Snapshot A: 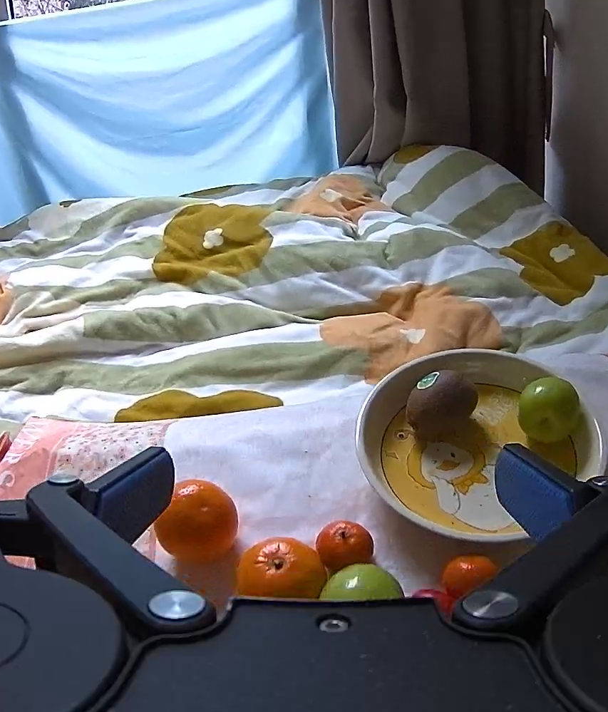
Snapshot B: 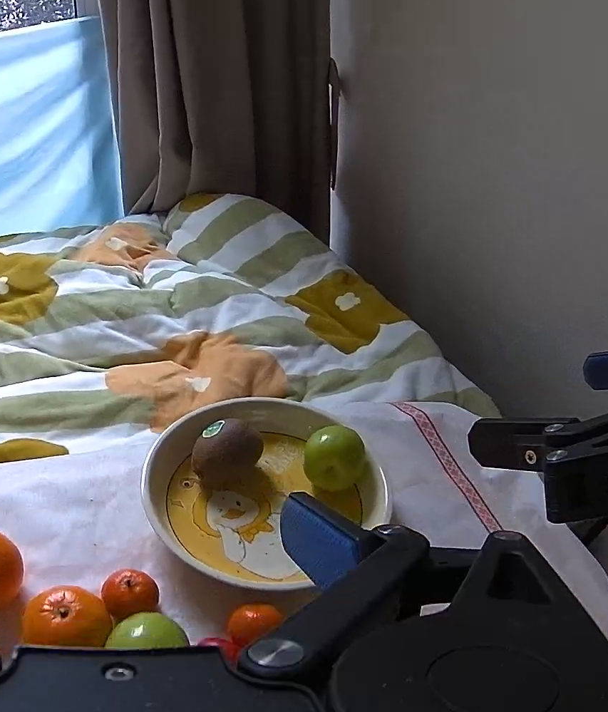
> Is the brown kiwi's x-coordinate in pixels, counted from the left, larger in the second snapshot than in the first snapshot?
no
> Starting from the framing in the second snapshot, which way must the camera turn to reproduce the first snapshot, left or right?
left
